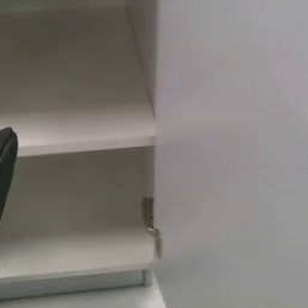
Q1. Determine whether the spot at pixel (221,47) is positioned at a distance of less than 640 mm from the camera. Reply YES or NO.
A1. YES

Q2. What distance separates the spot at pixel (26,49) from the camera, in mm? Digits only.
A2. 674

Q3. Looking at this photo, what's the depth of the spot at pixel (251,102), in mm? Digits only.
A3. 250

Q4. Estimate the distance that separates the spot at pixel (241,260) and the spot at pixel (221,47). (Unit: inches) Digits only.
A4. 6.7

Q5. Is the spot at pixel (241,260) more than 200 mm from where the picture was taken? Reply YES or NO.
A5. YES

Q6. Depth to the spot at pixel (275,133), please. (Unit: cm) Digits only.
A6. 23.0

